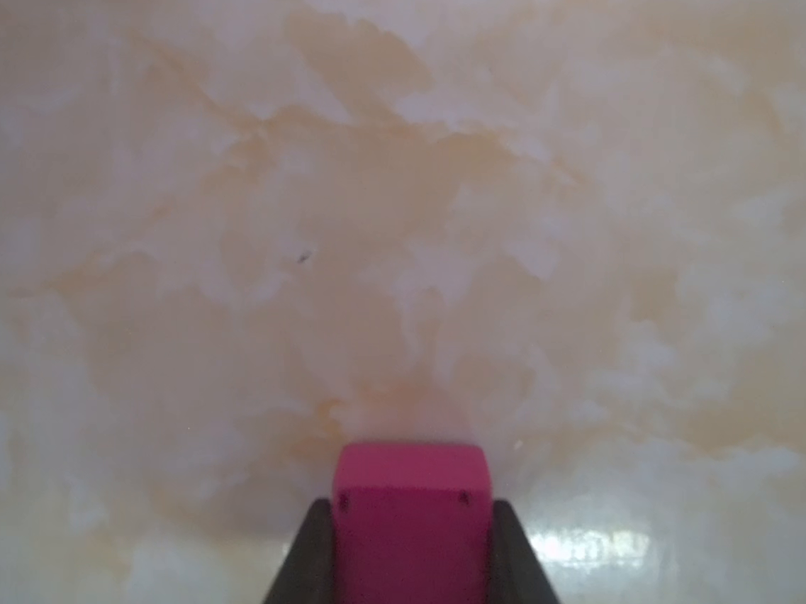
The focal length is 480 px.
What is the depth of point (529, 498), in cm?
10.0
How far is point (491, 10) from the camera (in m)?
0.090
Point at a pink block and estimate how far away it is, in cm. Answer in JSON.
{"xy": [409, 493], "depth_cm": 7.9}
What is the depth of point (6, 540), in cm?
10.3
